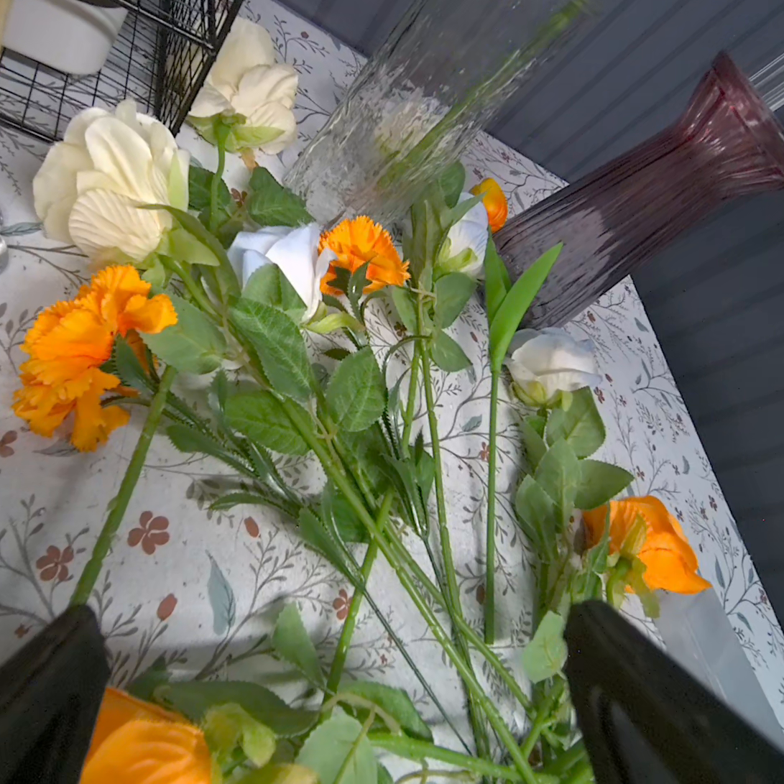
gap fingertips the orange bloom at pixel (141, 744)	8.2 cm
